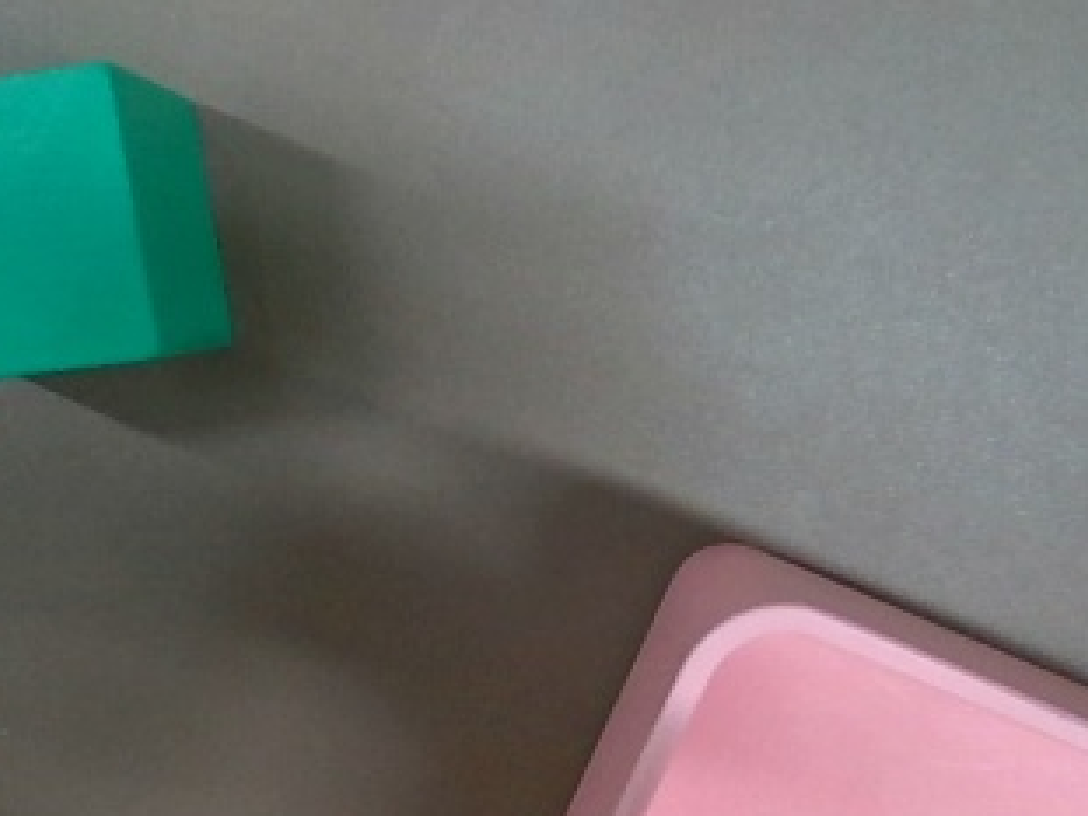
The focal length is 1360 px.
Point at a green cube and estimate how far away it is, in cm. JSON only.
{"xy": [33, 204], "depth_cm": 22.1}
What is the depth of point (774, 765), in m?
0.28
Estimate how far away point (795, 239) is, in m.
0.26
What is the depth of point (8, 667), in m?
0.29
